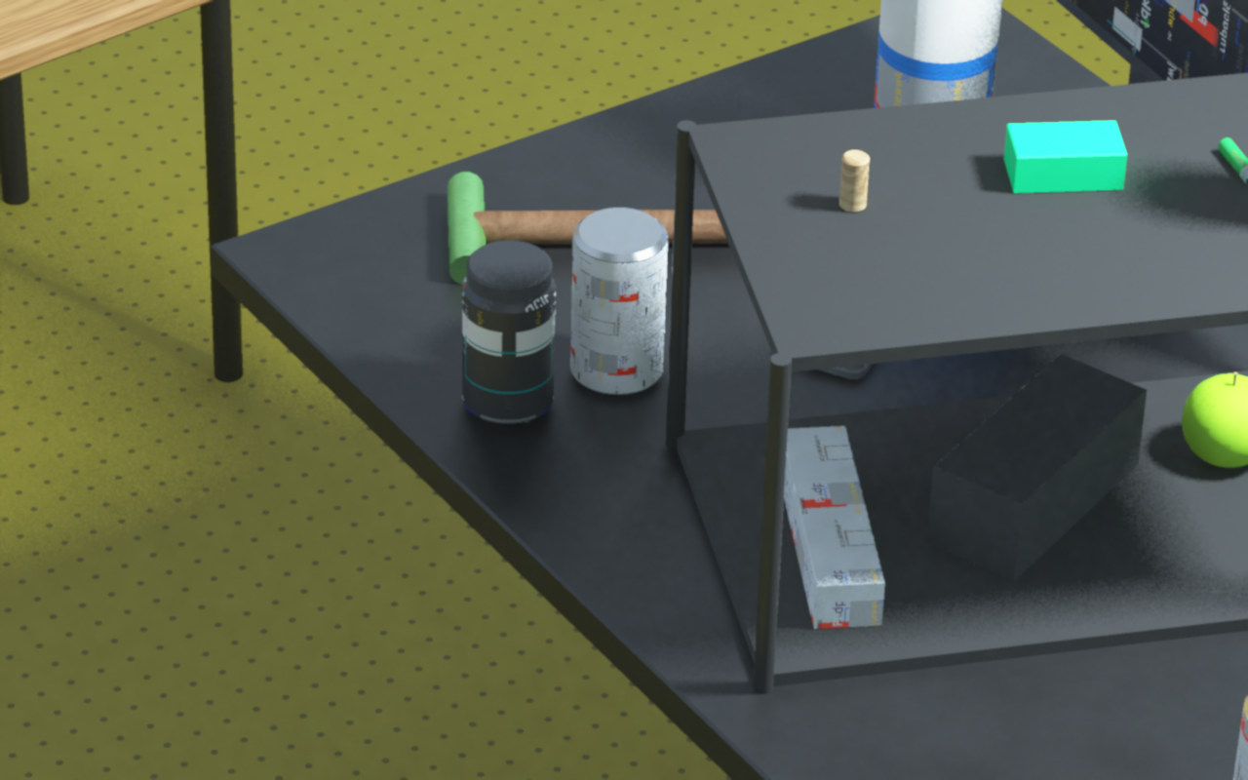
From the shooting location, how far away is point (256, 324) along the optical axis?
14.157ft

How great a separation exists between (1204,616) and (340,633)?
3.924 feet

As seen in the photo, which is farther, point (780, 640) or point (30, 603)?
point (30, 603)

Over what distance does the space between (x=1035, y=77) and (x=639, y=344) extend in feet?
1.772

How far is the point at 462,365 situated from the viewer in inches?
121.73

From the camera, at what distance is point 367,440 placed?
4.167m

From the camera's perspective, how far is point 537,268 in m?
3.042

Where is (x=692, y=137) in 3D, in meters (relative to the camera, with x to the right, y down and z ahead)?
(0.045, -0.167, 2.916)

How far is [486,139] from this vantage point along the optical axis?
180.73 inches

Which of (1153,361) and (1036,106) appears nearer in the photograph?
(1036,106)

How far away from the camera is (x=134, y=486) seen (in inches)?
161.49

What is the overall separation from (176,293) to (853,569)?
5.202ft

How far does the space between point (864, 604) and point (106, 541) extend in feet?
4.265

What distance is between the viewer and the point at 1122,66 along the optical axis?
4.736 m

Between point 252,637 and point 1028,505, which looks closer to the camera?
point 1028,505

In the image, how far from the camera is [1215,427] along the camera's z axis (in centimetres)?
302.3

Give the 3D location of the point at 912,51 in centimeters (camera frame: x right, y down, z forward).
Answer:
(20.9, -24.6, 320.6)

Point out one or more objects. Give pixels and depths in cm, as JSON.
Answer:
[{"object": "jar", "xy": [508, 332], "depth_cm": 304.2}, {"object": "cylinder", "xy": [854, 180], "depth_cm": 283.4}]
